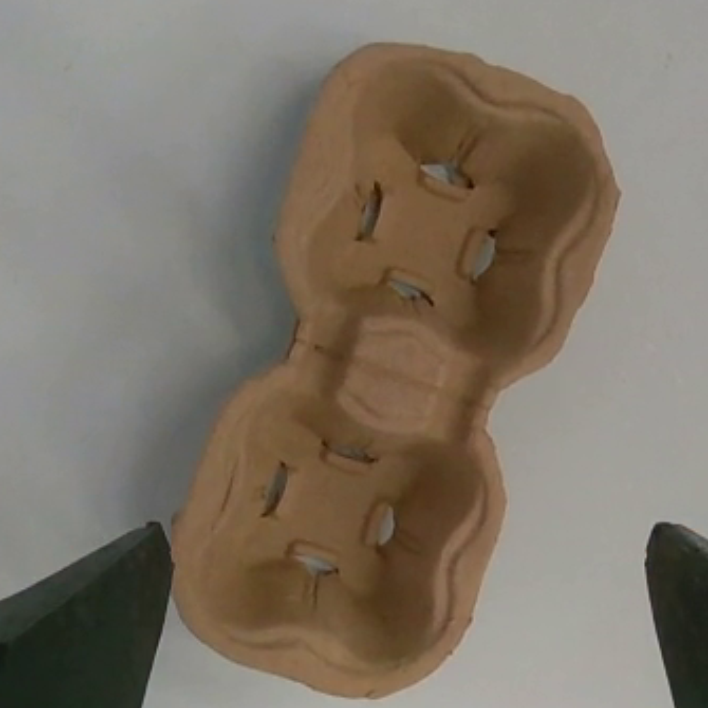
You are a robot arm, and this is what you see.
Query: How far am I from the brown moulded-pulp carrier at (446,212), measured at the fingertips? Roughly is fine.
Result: 19cm.
